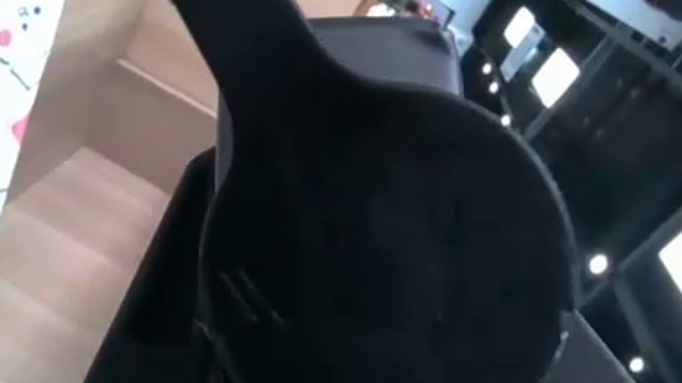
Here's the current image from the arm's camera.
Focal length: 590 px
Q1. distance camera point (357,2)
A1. Approx. 71.4cm

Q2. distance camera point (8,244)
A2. Approx. 57.9cm

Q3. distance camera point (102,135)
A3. Approx. 78.1cm

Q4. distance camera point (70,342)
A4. Approx. 54.8cm

